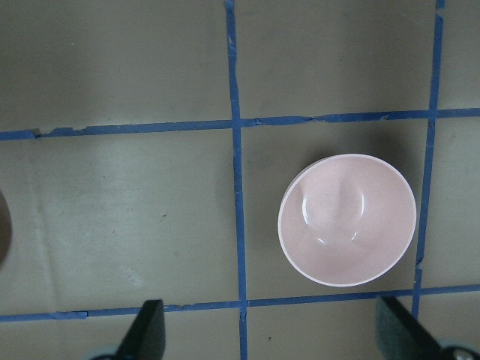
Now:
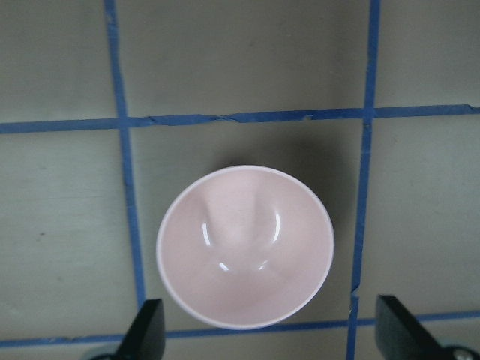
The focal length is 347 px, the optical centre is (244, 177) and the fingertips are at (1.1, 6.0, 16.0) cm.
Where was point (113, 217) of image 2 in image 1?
[223, 202]
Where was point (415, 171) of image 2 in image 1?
[469, 162]
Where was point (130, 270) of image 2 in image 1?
[233, 246]
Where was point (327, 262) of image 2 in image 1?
[410, 233]
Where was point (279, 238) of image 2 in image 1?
[364, 217]
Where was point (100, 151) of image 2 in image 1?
[216, 146]
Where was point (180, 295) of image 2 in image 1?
[292, 259]
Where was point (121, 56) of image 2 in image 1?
[237, 70]
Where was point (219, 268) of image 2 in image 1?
[314, 241]
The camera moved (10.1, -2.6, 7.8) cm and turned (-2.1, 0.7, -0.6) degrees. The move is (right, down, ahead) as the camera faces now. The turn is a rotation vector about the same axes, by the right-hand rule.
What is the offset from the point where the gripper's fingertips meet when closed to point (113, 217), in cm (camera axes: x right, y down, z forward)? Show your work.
Match in image 1: (223, 202)
Lens distortion: small
Corrected for the turn = (223, 202) rotated by (2.1, -0.7, 0.6) degrees = (219, 189)
Disparity in x = 219 - 113 = 106 px
Pixels from centre = 219 - 244 = -25 px
Depth = (focal length * move right - pixels from centre * move ahead) / disparity = (347 * 10.1 - (-25) * 7.8) / 106 = (3504.7 - (-195)) / 106 = 3699.7 / 106 = 34.9 cm
Right of the camera = (x - centre x) * depth / focal length = (113 - 244) * 34.9 / 347 = -13.2 cm
Down from the camera = (y - centre y) * depth / focal length = (217 - 177) * 34.9 / 347 = 4.0 cm
From the fingertips = (right, down, depth) - fingertips = (-13.2, 4.0, 34.9) - (1.1, 6.0, 16.0) = (-14.3, -2.0, 18.9) cm
Between the fingers? no
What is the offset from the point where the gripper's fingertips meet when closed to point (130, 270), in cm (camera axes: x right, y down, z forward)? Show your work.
Match in image 1: (233, 246)
Lens distortion: small
Corrected for the turn = (233, 246) rotated by (2.1, -0.7, 0.6) degrees = (228, 233)
Disparity in x = 228 - 130 = 98 px
Pixels from centre = 228 - 244 = -16 px
Depth = (focal length * move right - pixels from centre * move ahead) / disparity = (347 * 10.1 - (-16) * 7.8) / 98 = (3504.7 - (-124.8)) / 98 = 3629.5 / 98 = 37.0 cm
Right of the camera = (x - centre x) * depth / focal length = (130 - 244) * 37.0 / 347 = -12.2 cm
Down from the camera = (y - centre y) * depth / focal length = (270 - 177) * 37.0 / 347 = 9.9 cm
From the fingertips = (right, down, depth) - fingertips = (-12.2, 9.9, 37.0) - (1.1, 6.0, 16.0) = (-13.3, 3.9, 21.0) cm
Between the fingers? no
